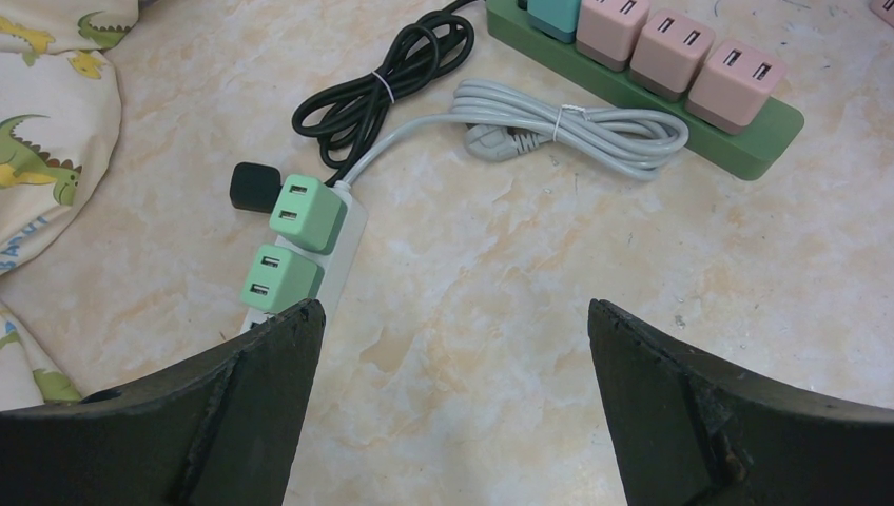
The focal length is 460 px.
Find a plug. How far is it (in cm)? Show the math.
Position in the image: (743, 73)
Edge pixels: (704, 67), (765, 103)
Apparent size = sqrt((765 - 704)**2 + (103 - 67)**2) = 71 px
Real size ~ 4.1 cm
Distance = focal length * real size / apparent size = 460 * 4.1 / 71 = 26.6 cm
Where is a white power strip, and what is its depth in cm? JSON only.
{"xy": [336, 263], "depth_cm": 33.1}
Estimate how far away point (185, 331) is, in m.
0.361
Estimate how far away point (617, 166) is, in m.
0.312
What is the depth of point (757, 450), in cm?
6.6
